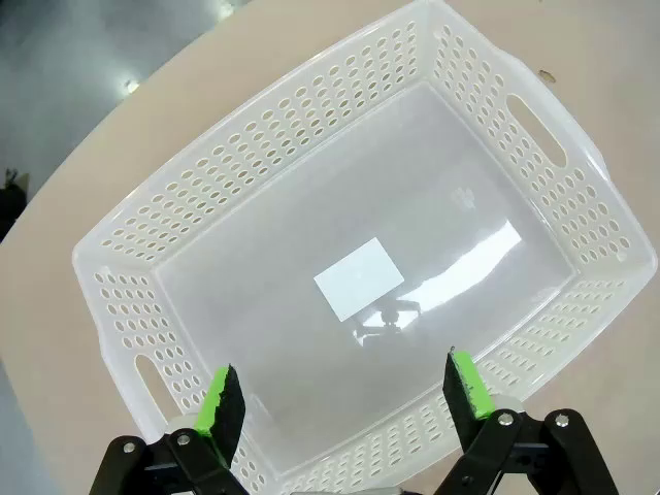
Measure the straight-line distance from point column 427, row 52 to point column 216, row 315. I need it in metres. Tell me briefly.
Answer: Between point column 427, row 52 and point column 216, row 315, the distance is 0.237 m.
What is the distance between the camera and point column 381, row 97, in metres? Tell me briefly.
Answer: Relative to the camera, point column 381, row 97 sits at a depth of 0.253 m.
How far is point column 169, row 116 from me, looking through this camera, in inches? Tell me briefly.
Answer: The camera sees point column 169, row 116 at a depth of 11.2 in.
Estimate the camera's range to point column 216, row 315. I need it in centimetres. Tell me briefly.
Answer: Point column 216, row 315 has a depth from the camera of 25.5 cm.
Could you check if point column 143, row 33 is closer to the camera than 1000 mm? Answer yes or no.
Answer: no
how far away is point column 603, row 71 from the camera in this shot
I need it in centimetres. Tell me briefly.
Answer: The z-distance from the camera to point column 603, row 71 is 23.5 cm.
